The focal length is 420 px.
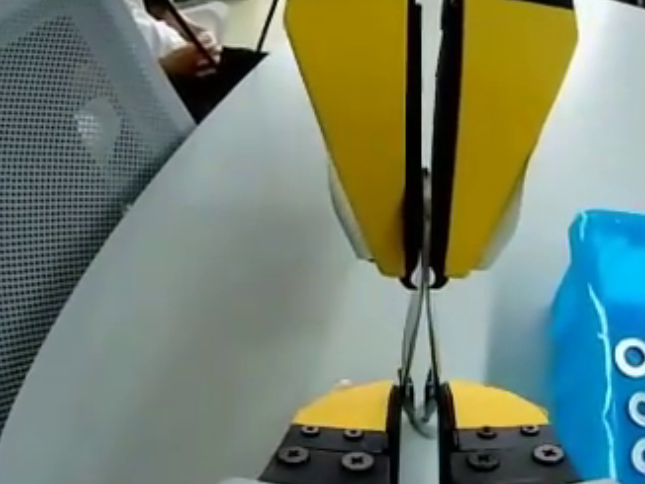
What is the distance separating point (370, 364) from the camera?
165mm

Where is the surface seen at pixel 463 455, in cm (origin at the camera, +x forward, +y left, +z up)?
(7.3, -2.6, -4.4)

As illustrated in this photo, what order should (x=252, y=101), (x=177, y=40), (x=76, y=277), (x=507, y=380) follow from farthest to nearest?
(x=177, y=40) → (x=252, y=101) → (x=76, y=277) → (x=507, y=380)

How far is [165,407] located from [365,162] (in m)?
0.15

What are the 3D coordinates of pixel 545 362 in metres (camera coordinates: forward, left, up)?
(0.151, -0.089, -0.053)

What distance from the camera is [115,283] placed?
207 millimetres

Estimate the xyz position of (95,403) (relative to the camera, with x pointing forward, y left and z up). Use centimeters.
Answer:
(16.2, 10.8, -7.5)

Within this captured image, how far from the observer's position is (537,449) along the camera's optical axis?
0.07 meters

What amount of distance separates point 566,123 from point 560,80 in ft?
0.83

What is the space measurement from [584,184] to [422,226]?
21.0cm

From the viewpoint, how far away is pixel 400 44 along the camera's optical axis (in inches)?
2.30

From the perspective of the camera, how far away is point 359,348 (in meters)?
0.17

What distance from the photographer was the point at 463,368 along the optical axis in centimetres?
15.7

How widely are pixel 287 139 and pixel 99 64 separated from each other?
146mm

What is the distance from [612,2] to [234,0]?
312.4 centimetres

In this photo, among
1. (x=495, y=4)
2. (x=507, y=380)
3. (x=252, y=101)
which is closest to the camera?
(x=495, y=4)

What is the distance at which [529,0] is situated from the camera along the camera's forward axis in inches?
2.15

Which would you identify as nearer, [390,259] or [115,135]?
[390,259]

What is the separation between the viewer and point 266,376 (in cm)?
16.6

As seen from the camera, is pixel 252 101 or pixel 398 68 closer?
pixel 398 68

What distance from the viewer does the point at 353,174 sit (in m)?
0.06

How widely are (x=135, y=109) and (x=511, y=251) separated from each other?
258 millimetres

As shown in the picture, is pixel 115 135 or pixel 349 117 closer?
pixel 349 117
